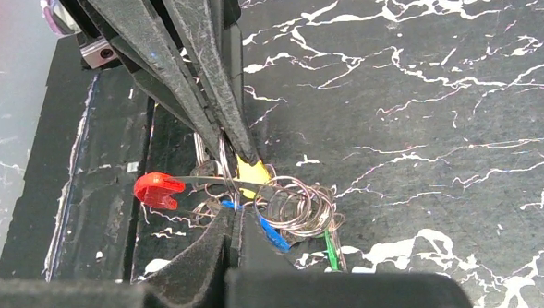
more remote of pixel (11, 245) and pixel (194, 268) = Pixel (11, 245).
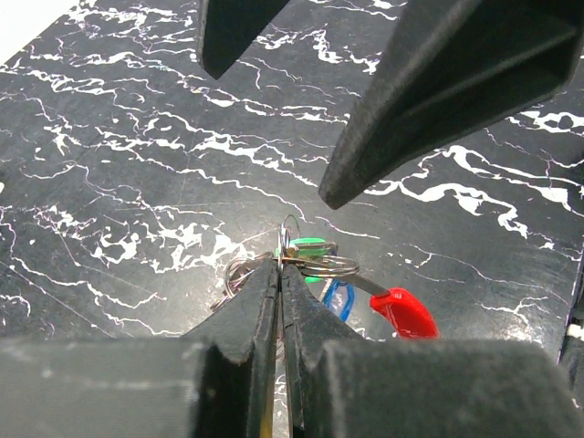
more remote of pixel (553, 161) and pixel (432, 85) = Pixel (553, 161).
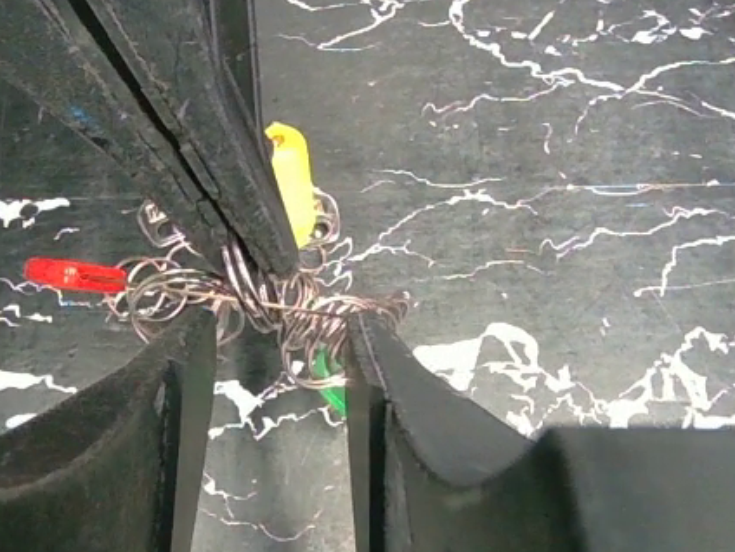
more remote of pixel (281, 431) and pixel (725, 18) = Pixel (725, 18).
